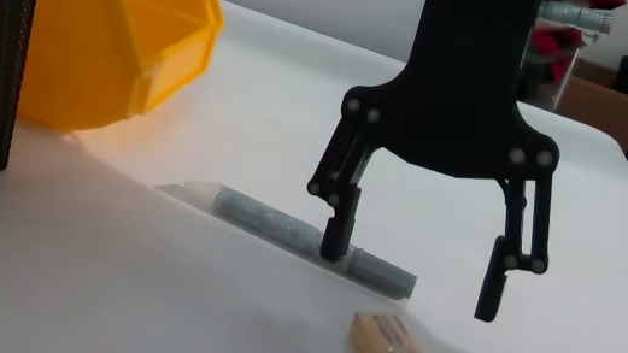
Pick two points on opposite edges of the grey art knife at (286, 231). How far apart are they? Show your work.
Real size: about 13.5 cm
Edges: (185, 184), (411, 291)
Size in the image = sqrt((411 - 185)^2 + (291 - 184)^2) = 250 px
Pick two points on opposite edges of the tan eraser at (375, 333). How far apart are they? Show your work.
Real size: about 2.6 cm
Edges: (348, 333), (409, 333)
Size in the image = 409 - 348 = 61 px
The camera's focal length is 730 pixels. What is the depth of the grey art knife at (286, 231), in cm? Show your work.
Depth = focal length * real size / size in the image = 730 * 13.5 / 250 = 39.4 cm
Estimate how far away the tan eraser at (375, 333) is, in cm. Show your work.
Depth = focal length * real size / size in the image = 730 * 2.6 / 61 = 31.1 cm
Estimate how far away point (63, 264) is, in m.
0.326
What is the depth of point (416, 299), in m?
0.374
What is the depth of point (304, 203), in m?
0.438
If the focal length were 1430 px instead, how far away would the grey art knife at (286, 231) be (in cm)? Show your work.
Depth = focal length * real size / size in the image = 1430 * 13.5 / 250 = 77.2 cm
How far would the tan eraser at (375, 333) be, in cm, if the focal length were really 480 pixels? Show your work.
Depth = focal length * real size / size in the image = 480 * 2.6 / 61 = 20.5 cm
